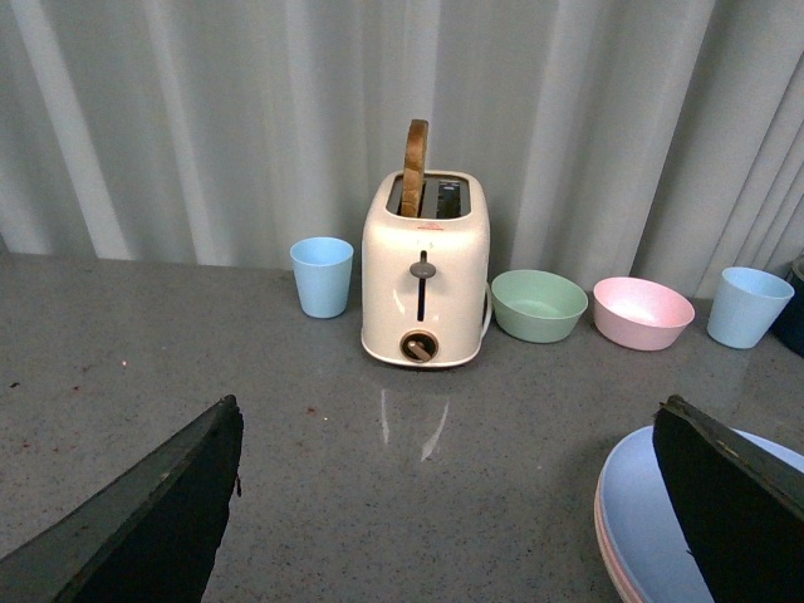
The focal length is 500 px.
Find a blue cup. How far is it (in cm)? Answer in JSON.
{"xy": [322, 285], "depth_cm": 62.0}
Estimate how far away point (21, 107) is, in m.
0.69
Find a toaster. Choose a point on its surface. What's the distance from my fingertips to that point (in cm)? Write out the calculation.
Where the fingertips would meet: pixel (445, 414), depth ≈ 10.2 cm
Toaster: pixel (425, 260), depth ≈ 47.7 cm
Ahead = object depth - fingertip depth = 47.7 - 10.2 = 37.5 cm
Right of the fingertips ≈ 1.4 cm
Down from the fingertips ≈ -6.7 cm
Distance = √(ahead² + right² + down²) = √(37.5² + 1.4² + (-6.7)²) = 38.1 cm
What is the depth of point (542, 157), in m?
0.64
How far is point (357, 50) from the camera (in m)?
0.61
